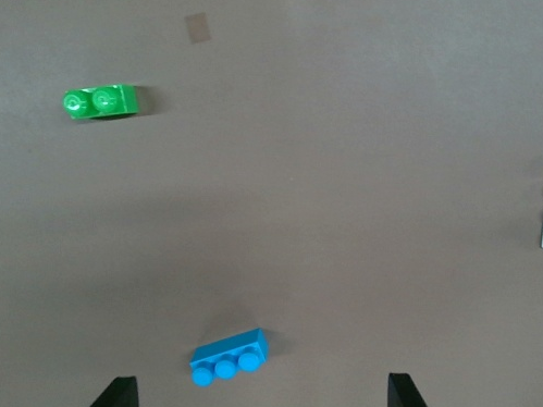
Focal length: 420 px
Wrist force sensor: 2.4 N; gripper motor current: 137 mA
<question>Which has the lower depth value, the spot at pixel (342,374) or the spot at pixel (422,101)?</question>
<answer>spot at pixel (422,101)</answer>
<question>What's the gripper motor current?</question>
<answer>137 mA</answer>
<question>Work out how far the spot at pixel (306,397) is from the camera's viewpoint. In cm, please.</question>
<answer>58.3</answer>
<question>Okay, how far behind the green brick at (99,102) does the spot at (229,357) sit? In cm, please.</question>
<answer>7.1</answer>
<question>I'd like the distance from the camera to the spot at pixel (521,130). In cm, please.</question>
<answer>49.3</answer>
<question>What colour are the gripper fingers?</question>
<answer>Black</answer>
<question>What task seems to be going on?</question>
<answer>Picking up toy bricks</answer>
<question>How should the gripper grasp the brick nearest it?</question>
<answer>Line the jaws up with its long sides and close gently.</answer>
